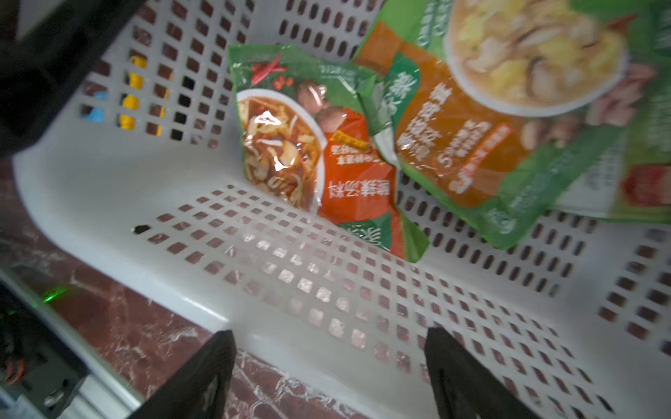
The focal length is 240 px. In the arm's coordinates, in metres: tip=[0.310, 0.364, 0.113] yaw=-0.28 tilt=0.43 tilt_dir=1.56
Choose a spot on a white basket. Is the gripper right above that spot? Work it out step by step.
White basket: at (555, 309)
Spot straight below the gripper: (331, 340)
Error right in the picture ≈ 0.146 m
Error up in the picture ≈ -0.018 m, after correcting for the viewing angle (in raw pixels, the point is above the landing spot)
Picture right, in the arm's axes = (cos(yaw), sin(yaw)) = (cos(-0.28), sin(-0.28)) = (0.961, -0.276)
Picture up, in the arm's axes = (-sin(yaw), cos(yaw)) = (0.276, 0.961)
Move = error right × picture right + error up × picture up = 0.146 × (0.961, -0.276) + (-0.018) × (0.276, 0.961) = (0.135, -0.058) m
Target = tip + move = (0.310, 0.364) + (0.135, -0.058) = (0.445, 0.306) m
Length of the move = √(0.135² + (-0.058)²) = 0.147 m
Lined up (within 0.02 m)? 0.147 ≥ 0.02, so no
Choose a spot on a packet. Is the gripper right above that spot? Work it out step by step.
Packet: at (313, 160)
Spot straight below the gripper: (331, 340)
Error right in the picture ≈ -0.022 m
Error up in the picture ≈ 0.076 m
Picture right, in the arm's axes = (cos(yaw), sin(yaw)) = (cos(-0.28), sin(-0.28)) = (0.961, -0.276)
Picture up, in the arm's axes = (-sin(yaw), cos(yaw)) = (0.276, 0.961)
Move = error right × picture right + error up × picture up = -0.022 × (0.961, -0.276) + 0.076 × (0.276, 0.961) = (0.000, 0.079) m
Target = tip + move = (0.310, 0.364) + (0.000, 0.079) = (0.310, 0.443) m
Length of the move = √(0.000² + 0.079²) = 0.079 m
Lined up (within 0.02 m)? 0.079 ≥ 0.02, so no
